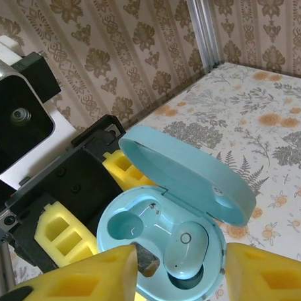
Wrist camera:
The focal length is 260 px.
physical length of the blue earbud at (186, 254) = 2.2 cm.
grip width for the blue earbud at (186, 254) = 1.5 cm.
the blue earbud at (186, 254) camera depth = 9.9 cm.
